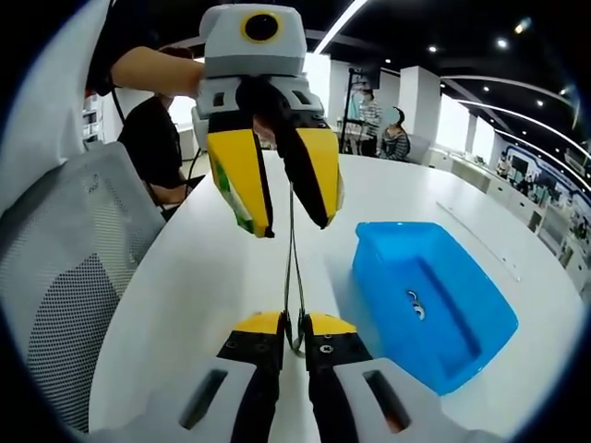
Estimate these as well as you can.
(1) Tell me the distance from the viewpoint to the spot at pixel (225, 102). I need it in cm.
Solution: 8.9 cm
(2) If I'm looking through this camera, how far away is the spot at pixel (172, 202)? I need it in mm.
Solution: 600 mm
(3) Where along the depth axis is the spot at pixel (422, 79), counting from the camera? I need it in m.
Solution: 2.522 m
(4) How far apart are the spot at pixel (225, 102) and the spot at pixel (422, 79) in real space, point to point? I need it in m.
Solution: 4.632 m
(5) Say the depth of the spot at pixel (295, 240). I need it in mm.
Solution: 242 mm
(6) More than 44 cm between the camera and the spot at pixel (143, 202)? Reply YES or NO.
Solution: NO
